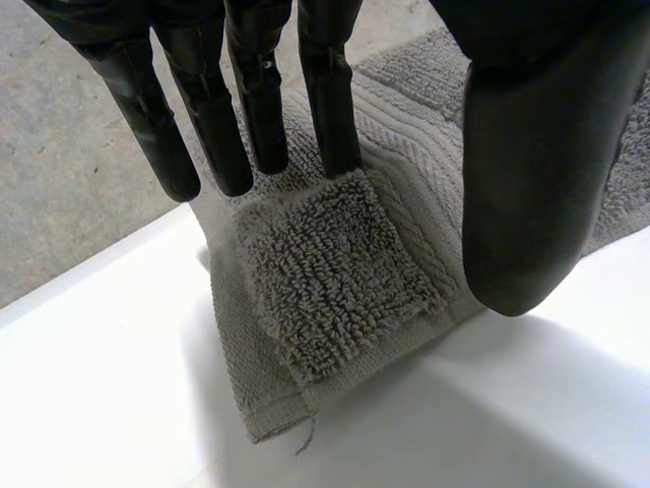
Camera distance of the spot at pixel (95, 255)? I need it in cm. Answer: approximately 56 centimetres
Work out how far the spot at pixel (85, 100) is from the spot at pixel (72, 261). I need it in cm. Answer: approximately 22 centimetres
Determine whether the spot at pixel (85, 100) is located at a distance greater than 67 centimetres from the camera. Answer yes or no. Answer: no
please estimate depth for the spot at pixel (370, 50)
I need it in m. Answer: approximately 0.72 metres
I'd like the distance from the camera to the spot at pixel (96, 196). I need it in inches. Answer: approximately 22 inches
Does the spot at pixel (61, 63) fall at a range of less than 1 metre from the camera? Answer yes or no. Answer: yes
